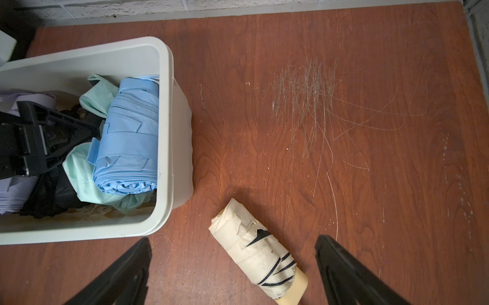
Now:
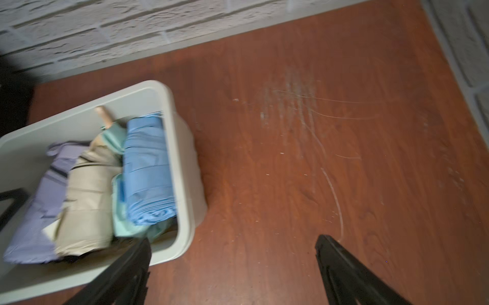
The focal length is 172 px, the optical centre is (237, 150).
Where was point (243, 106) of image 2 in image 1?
[254, 91]
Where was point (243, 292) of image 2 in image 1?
[222, 284]
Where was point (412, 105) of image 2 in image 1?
[435, 124]
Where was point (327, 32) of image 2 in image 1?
[358, 29]
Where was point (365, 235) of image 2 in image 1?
[359, 250]
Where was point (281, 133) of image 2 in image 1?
[289, 128]
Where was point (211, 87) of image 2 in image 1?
[224, 65]
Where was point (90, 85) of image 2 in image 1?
[96, 38]
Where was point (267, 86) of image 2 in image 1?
[283, 75]
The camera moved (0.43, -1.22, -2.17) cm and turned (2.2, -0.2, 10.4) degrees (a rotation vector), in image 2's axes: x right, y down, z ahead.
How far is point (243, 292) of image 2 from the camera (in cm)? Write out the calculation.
Same point in image 1: (222, 284)
Lens distortion: small, but non-square pixels can throw off triangulation
Estimated depth ≈ 28.9 cm
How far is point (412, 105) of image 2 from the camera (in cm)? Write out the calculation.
Same point in image 1: (435, 124)
Lens distortion: small
Without the rotation = (435, 124) rotated by (-2.2, 0.2, -10.4) degrees = (427, 95)
Shift in x = 427 − 412 = 15 px
Pixels from centre = 427 − 237 = 190 px
Depth = (focal length × move right − pixels from centre × move ahead) ÷ shift = (172 × 0.43 − 190 × (-2.17)) ÷ 15 = (73.96 − (-412.3)) ÷ 15 = 486.26 ÷ 15 = 32.4 cm
